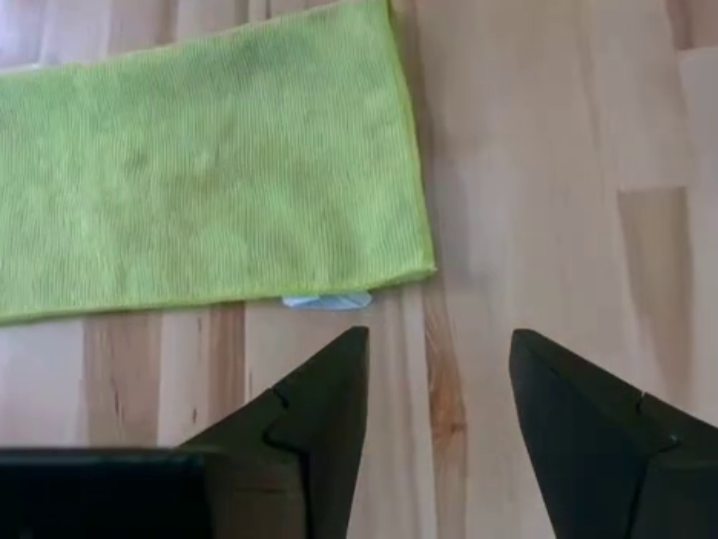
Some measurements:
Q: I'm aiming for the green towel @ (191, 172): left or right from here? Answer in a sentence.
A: The lateral correction needed for the green towel @ (191, 172) is to the left.
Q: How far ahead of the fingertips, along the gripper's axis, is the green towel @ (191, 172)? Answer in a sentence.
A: Looking down the gripper's axis, the fingertips are behind the green towel @ (191, 172) by 154 millimeters.
